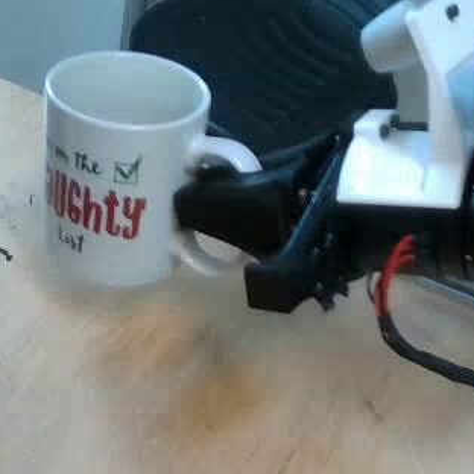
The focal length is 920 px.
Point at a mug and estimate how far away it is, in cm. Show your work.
Location: (126, 113)
Opposite edges: (153, 56), (153, 283)
Size in pixels = 283 − 56 = 227 px
Real size ≈ 11.6 cm
Distance = focal length × real size ÷ size in pixels = 920 × 11.6 ÷ 227 = 47.0 cm
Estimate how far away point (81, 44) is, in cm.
133.7
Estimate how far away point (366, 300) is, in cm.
56.6
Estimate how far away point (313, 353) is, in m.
0.53
